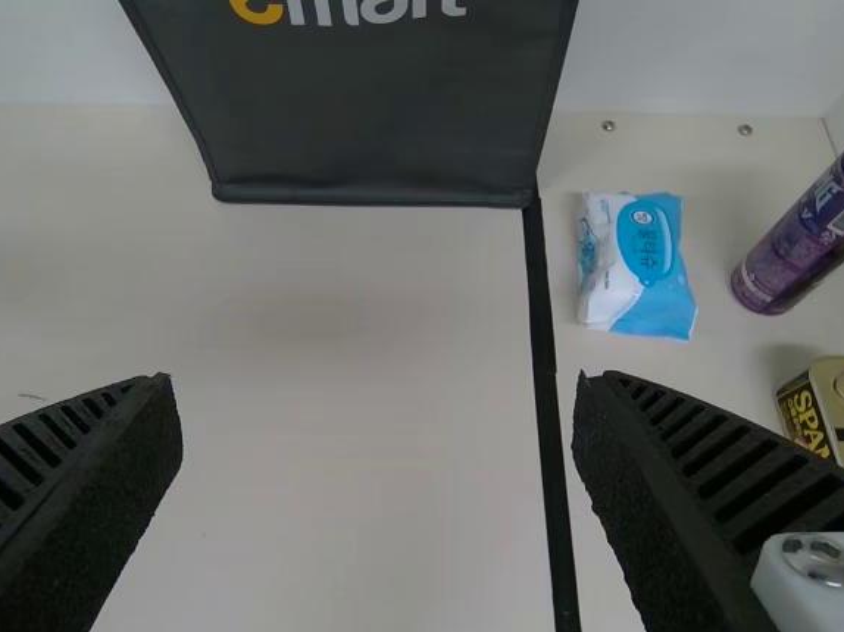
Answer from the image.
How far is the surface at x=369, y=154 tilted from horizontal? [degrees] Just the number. 88
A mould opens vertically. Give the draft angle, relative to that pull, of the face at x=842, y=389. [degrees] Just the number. 89
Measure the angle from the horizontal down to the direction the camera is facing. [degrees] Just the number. 62
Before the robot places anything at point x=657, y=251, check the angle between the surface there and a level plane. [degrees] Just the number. 2
